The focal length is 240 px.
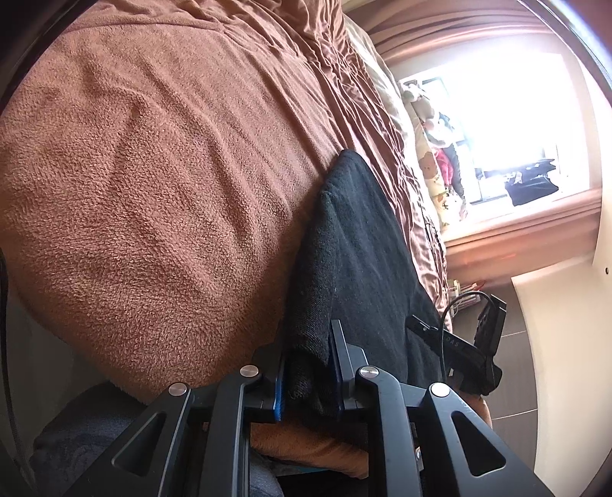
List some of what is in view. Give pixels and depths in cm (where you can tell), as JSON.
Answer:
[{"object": "brown fleece blanket", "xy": [153, 184], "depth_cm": 8.3}, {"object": "bright window", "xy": [509, 126]}]

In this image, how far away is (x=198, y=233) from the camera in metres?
0.100

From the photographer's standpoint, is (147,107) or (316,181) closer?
(147,107)

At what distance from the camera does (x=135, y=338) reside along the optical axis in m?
0.067

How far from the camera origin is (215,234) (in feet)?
0.356

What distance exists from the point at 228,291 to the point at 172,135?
8.8 cm

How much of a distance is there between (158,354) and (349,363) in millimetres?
75

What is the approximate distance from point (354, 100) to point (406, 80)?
3.990 ft

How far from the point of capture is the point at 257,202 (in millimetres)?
145

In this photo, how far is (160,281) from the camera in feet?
0.261

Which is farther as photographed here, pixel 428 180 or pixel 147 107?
pixel 428 180

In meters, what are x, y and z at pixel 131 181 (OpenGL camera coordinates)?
(-0.074, 0.035, -0.074)

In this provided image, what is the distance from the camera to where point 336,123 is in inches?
13.67

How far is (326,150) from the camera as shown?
263mm

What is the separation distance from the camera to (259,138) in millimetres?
165

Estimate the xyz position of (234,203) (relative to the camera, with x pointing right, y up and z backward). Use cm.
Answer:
(-4.1, 3.5, -12.5)

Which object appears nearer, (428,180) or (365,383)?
(365,383)

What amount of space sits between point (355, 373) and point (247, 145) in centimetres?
15.8
